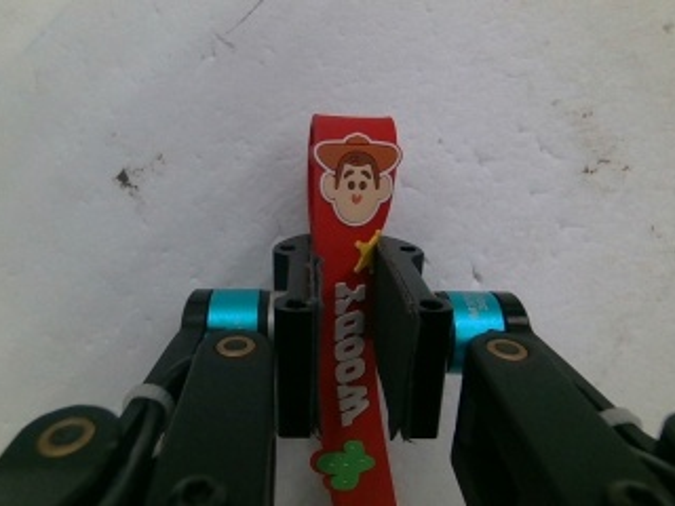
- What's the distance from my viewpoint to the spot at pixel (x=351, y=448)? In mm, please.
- Roughly 90 mm from the viewpoint.
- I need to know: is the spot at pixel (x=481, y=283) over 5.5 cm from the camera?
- Yes.
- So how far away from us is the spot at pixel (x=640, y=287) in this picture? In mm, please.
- About 121 mm.
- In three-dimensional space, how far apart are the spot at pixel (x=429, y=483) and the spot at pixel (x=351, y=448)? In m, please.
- About 0.036 m, straight-line.
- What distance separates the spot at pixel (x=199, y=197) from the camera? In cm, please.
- 10.9 cm.
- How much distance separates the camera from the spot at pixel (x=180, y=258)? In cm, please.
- I'd say 10.8 cm.
